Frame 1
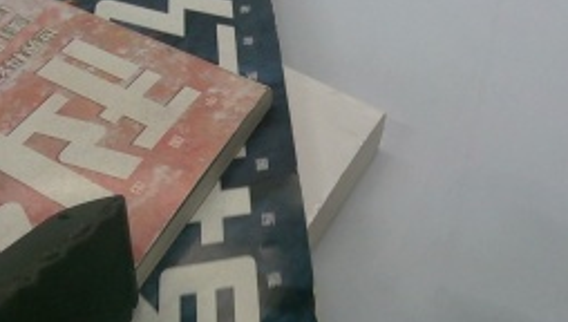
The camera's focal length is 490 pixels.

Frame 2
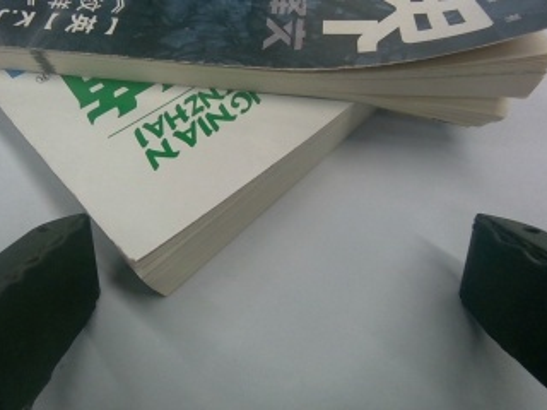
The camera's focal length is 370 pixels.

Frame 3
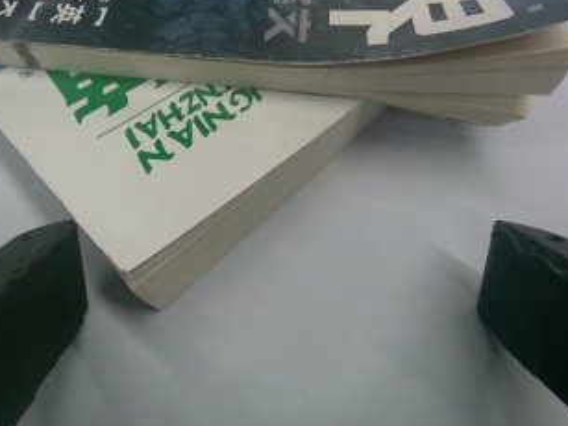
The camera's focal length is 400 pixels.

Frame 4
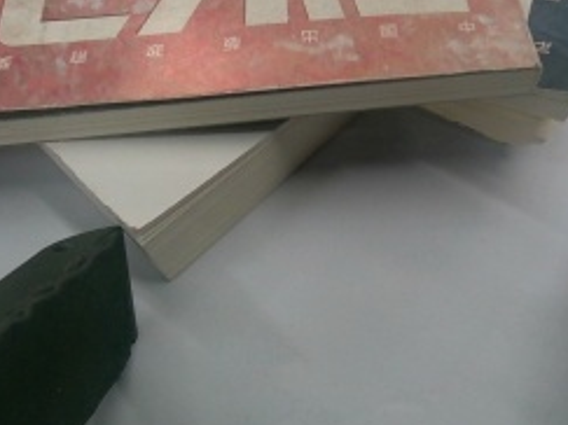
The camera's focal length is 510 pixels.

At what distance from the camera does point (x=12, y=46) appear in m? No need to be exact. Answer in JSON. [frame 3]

{"value_m": 0.09}

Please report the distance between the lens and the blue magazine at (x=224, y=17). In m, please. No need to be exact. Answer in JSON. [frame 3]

{"value_m": 0.10}

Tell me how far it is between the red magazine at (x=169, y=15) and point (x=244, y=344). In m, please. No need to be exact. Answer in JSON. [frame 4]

{"value_m": 0.06}

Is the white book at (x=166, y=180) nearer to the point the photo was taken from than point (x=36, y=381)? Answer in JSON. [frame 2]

{"value": false}

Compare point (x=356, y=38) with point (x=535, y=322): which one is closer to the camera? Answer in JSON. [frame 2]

{"value": "point (x=535, y=322)"}

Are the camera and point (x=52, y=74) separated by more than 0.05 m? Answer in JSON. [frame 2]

{"value": true}

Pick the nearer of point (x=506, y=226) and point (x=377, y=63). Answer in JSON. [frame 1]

{"value": "point (x=506, y=226)"}

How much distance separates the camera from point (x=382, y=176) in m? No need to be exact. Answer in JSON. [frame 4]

{"value_m": 0.11}

